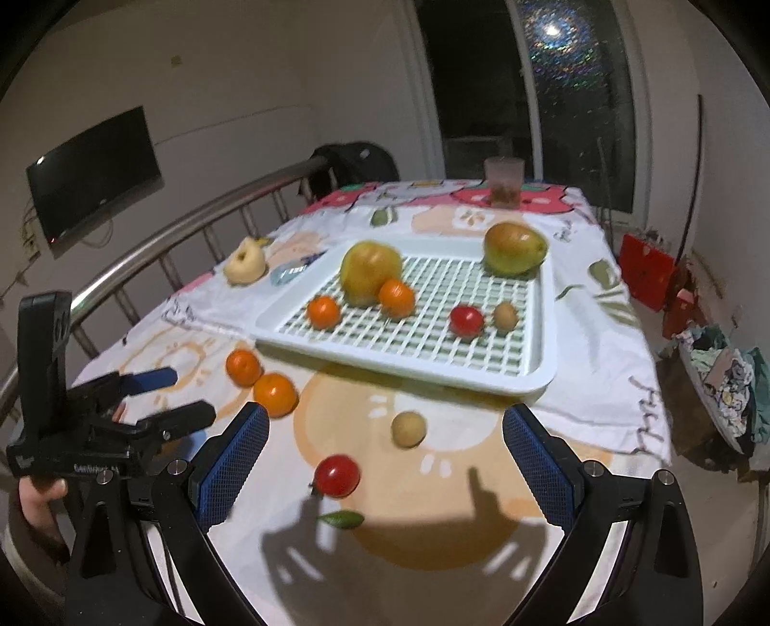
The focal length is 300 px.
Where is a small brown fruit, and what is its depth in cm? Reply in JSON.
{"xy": [408, 429], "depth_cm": 19.5}
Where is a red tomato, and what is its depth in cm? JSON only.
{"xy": [337, 476], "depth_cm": 17.1}
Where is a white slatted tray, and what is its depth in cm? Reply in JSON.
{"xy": [546, 347], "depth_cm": 20.2}
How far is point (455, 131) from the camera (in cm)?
178.6
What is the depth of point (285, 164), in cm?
192.4
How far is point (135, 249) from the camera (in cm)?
47.6
